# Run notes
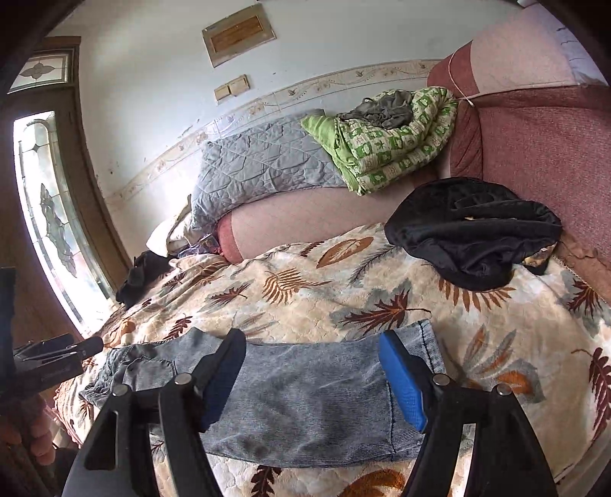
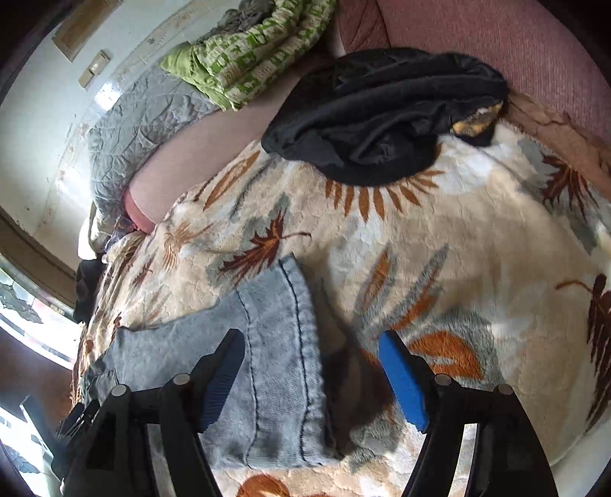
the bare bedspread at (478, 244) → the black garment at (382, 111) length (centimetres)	21.7
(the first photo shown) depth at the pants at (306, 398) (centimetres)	23.9
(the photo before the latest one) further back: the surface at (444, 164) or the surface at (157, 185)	surface at (157, 185)
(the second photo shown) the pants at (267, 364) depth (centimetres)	16.8
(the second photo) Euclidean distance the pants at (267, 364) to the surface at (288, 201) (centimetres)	19.7
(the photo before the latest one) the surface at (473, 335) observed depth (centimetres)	23.6
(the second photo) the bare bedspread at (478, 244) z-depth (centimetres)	14.2
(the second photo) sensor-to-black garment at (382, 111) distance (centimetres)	24.5
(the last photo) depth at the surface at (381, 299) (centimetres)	16.3
